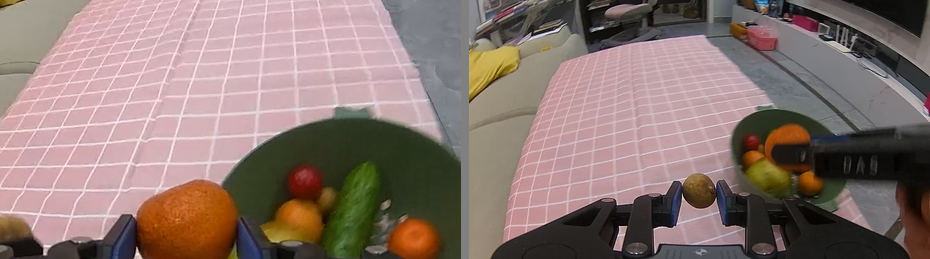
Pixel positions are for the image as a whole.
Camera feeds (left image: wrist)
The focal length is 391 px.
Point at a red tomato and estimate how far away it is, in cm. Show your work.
Pixel: (305, 182)
Endpoints: (303, 200), (307, 165)
Span in pixels = √((307 − 303)² + (200 − 165)²) = 35 px
Physical span ≈ 2.8 cm
Distance = focal length × physical span / span in pixels = 391 × 2.8 / 35 = 31.3 cm
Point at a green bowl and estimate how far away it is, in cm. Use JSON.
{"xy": [453, 162], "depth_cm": 23.1}
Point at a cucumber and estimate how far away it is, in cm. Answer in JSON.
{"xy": [352, 214], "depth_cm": 26.5}
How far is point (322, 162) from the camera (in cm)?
30.5
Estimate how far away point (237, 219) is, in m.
0.140
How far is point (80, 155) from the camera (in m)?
0.476
